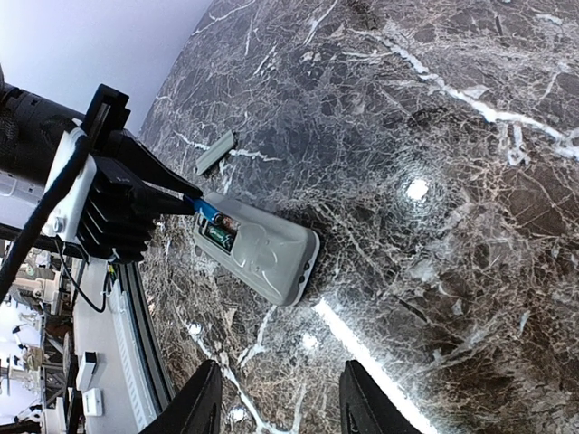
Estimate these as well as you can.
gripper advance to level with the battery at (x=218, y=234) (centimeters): 14.0
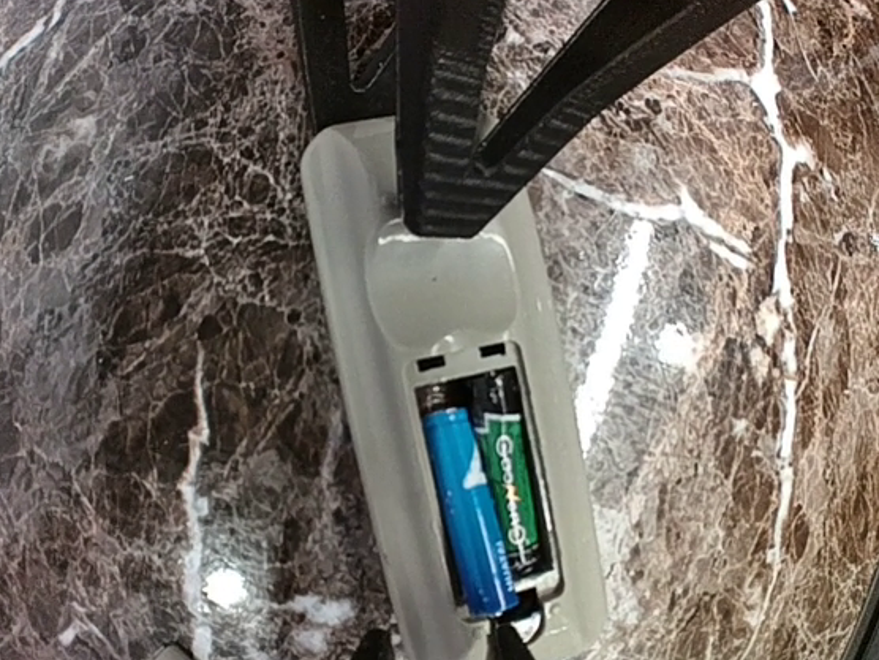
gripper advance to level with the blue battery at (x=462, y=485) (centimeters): 2.3
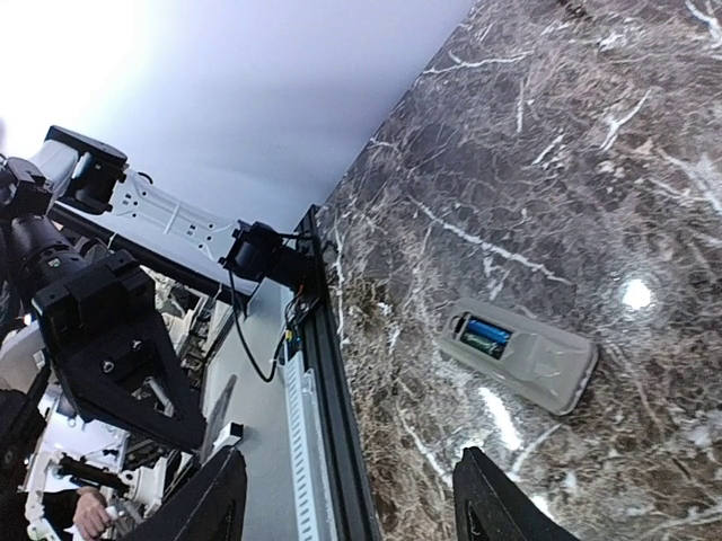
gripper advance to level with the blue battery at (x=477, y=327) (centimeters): 16.7
